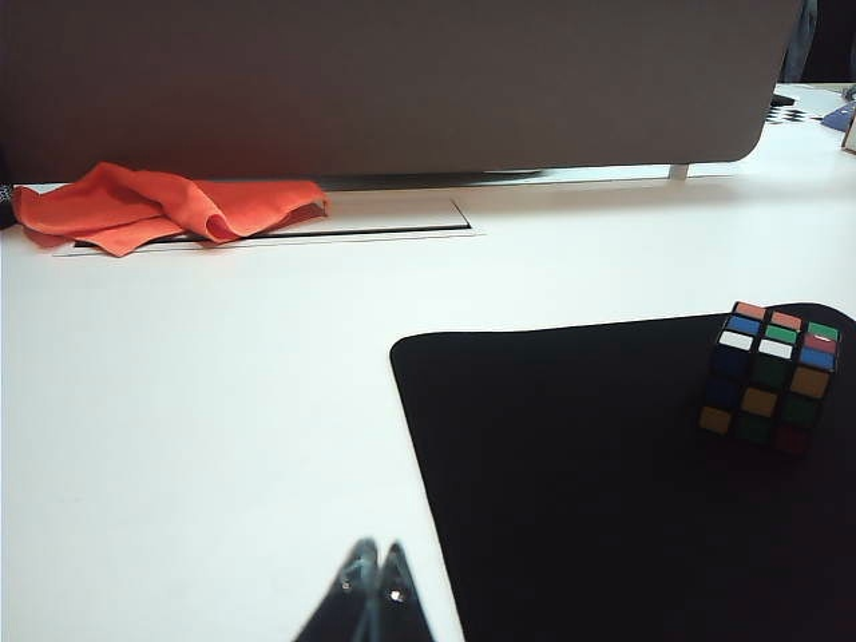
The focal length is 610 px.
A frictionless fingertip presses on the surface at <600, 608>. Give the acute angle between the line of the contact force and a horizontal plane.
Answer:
90°
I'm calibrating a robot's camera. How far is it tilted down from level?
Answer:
30°
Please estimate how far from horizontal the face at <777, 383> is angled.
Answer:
86°
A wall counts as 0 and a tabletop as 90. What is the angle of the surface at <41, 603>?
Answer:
90°
